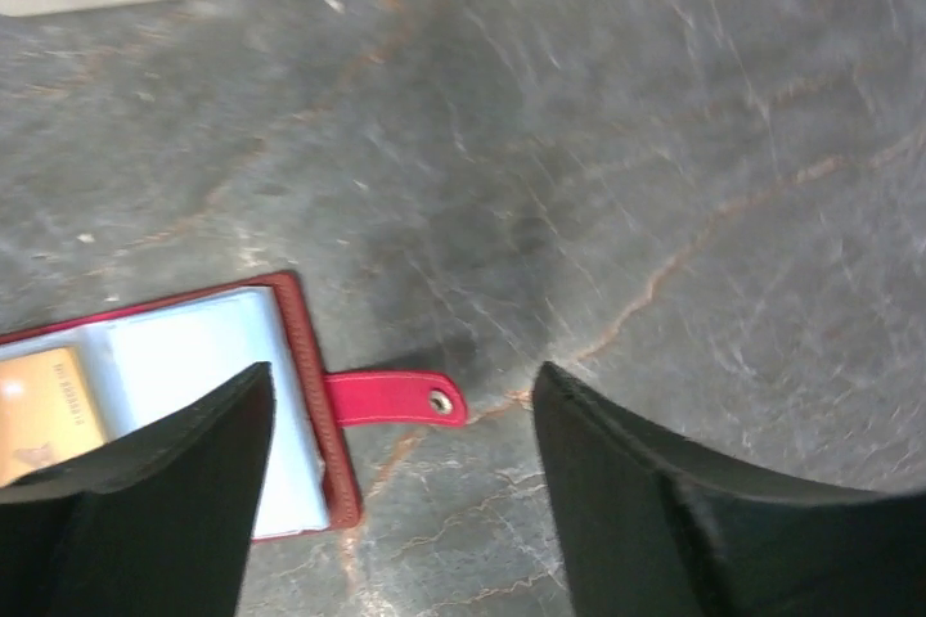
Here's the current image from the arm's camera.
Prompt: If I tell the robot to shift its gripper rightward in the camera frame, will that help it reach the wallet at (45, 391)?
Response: No.

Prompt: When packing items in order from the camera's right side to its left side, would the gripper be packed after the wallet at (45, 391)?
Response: No.

